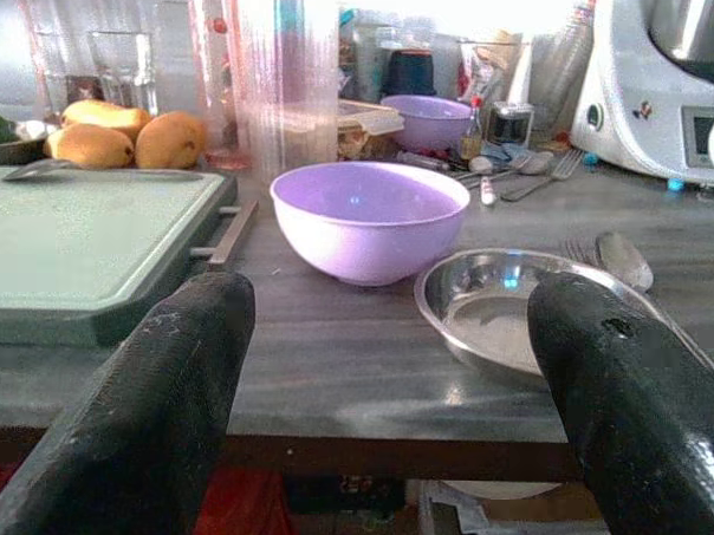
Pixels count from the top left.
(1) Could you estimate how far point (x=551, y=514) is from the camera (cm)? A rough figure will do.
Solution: Roughly 67 cm from the viewpoint.
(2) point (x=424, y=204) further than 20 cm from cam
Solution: yes
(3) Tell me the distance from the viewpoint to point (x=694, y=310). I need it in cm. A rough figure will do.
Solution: Point (x=694, y=310) sits about 33 cm away.
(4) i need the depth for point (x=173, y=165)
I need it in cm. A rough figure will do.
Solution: Estimated at 55 cm.
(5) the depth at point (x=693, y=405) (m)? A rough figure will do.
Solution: Somewhere near 0.06 m.
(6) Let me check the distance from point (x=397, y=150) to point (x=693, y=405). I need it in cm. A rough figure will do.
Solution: Around 64 cm, point to point.
